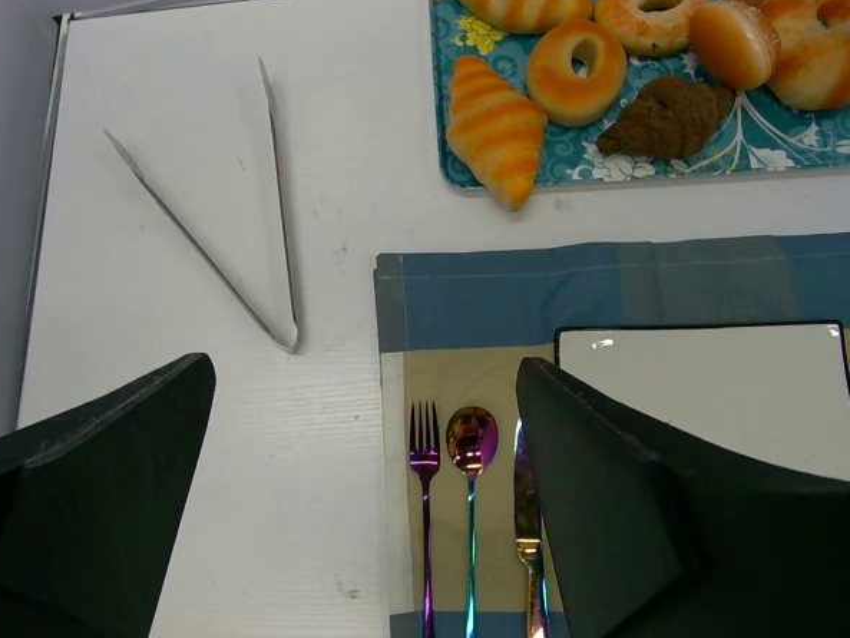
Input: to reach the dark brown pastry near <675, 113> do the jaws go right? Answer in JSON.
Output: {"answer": true}
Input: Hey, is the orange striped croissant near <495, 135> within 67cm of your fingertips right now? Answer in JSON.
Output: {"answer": true}
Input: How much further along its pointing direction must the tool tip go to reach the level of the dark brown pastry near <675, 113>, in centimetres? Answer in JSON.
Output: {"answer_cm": 31.8}
